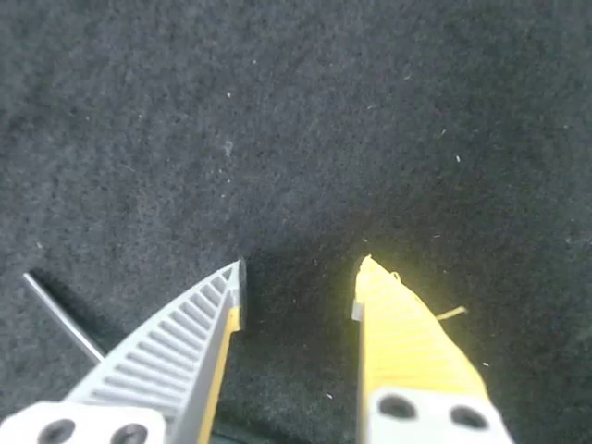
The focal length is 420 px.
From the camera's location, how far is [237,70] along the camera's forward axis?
0.110 meters

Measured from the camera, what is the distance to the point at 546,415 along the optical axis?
0.138 meters

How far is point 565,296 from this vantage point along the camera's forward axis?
0.131 metres

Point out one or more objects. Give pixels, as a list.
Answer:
- thin dark cable (60, 317)

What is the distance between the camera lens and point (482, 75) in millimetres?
117

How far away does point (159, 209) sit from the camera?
11.4 centimetres

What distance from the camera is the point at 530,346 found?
13.3 centimetres

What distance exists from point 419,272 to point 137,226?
0.082 m

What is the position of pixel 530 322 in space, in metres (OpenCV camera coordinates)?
(0.076, 0.033, 0.131)

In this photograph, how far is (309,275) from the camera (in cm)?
12.2

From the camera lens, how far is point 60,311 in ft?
0.379

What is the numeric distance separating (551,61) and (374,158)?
0.186 feet

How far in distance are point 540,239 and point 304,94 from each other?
3.26 inches

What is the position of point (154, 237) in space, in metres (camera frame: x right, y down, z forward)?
(-0.036, 0.006, 0.115)

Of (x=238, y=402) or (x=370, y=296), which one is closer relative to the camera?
(x=370, y=296)

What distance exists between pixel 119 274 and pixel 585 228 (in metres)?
0.137

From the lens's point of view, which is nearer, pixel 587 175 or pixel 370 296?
pixel 370 296
